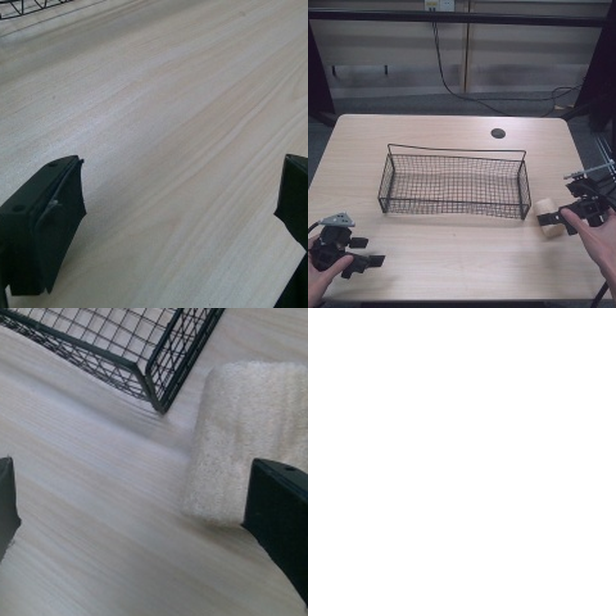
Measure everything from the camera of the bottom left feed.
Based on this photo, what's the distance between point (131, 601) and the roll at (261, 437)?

About 0.129 meters apart.

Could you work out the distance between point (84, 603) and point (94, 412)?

approx 0.130 meters

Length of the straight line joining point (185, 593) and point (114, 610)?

Roughly 0.047 meters.

